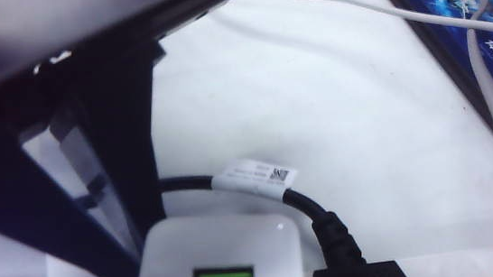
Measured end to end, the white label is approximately 3.2 centimeters.
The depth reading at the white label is 18.2 centimeters.
